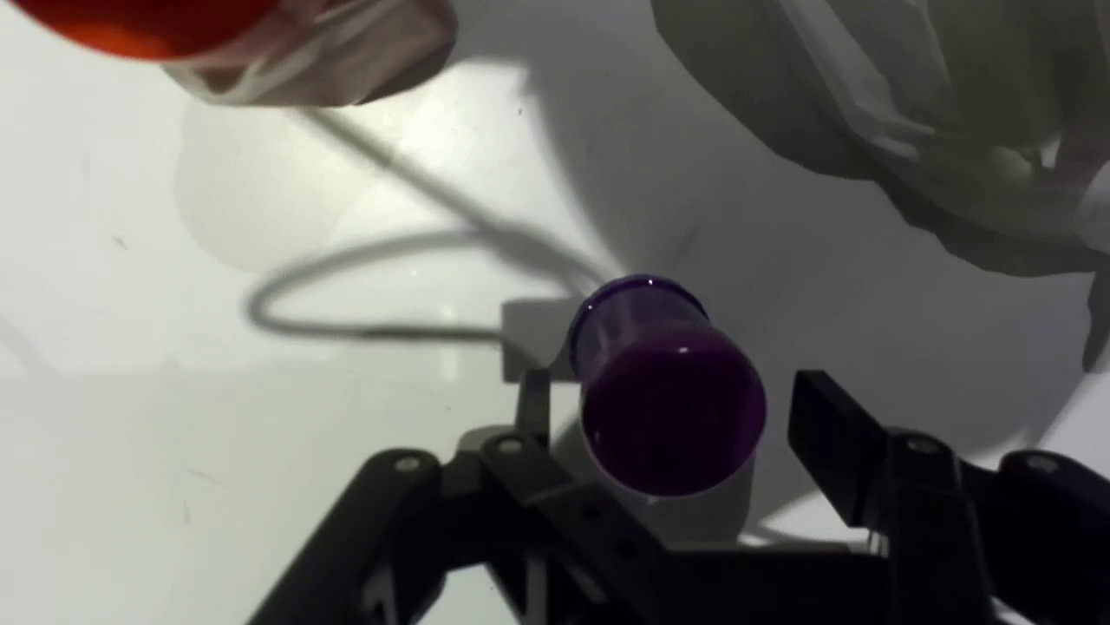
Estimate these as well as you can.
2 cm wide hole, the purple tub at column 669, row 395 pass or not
no
